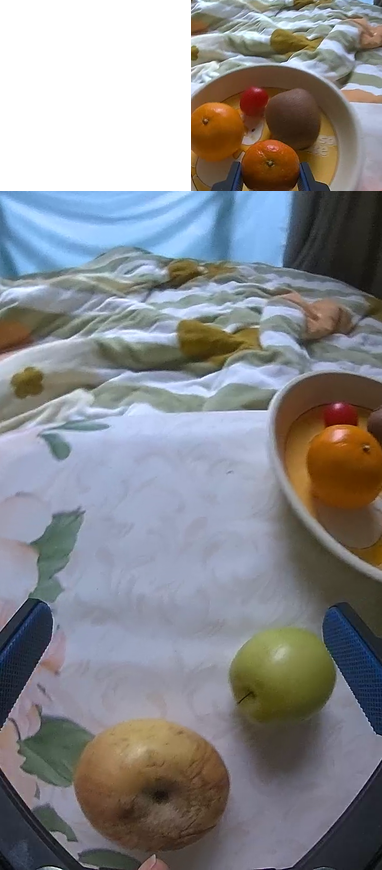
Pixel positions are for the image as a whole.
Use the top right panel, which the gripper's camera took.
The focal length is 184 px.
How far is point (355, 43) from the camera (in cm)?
53.8
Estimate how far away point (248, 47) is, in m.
0.59
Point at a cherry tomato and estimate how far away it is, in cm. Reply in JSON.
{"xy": [254, 101], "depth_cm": 20.2}
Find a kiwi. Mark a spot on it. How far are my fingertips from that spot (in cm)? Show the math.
Where the fingertips would meet: pixel (270, 172), depth ≈ 12.9 cm
Kiwi: pixel (294, 117), depth ≈ 16.4 cm
Ahead = object depth - fingertip depth = 16.4 - 12.9 = 3.5 cm
Right of the fingertips ≈ 2.2 cm
Down from the fingertips ≈ -4.0 cm
Total distance = sqrt(ahead^2 + right^2 + down^2) = sqrt(3.5^2 + 2.2^2 + (-4.0)^2) = 5.8 cm
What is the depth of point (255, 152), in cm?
10.8
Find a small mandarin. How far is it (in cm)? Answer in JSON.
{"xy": [270, 167], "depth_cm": 9.9}
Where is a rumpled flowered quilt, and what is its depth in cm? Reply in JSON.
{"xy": [268, 37], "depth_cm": 57.4}
